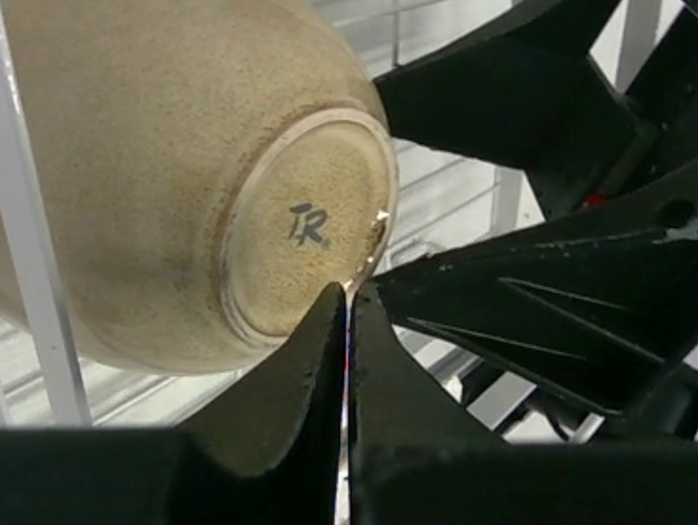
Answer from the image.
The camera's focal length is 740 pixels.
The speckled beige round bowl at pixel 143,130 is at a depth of 15.1 cm.
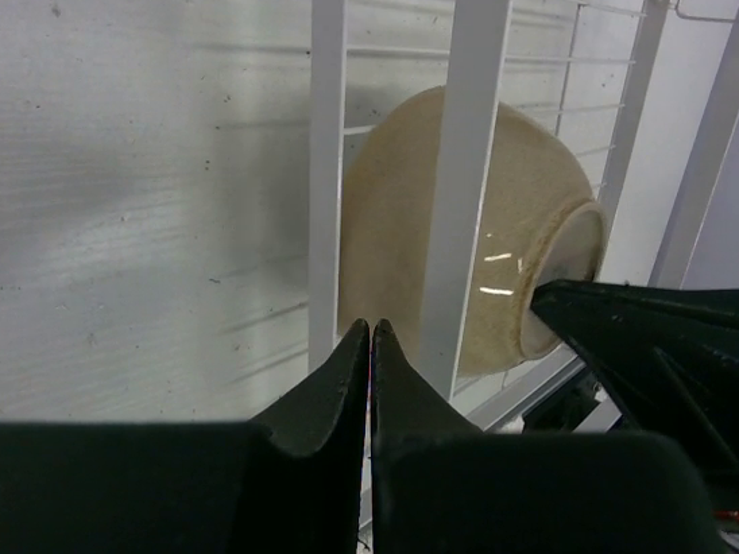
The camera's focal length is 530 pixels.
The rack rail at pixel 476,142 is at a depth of 12.0 cm.
